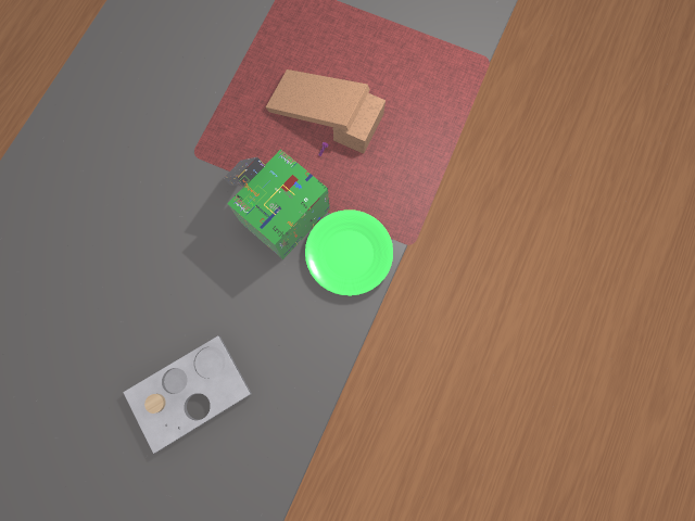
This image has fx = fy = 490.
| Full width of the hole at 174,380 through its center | 4cm |
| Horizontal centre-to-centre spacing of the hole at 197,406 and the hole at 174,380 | 6cm |
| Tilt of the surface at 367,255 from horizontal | 1 deg |
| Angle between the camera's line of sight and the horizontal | 77 deg |
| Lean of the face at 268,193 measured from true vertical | 90 deg |
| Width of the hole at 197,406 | 4cm |
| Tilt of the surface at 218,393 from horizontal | 0 deg |
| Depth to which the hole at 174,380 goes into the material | 1cm |
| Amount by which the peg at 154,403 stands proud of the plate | 1cm |
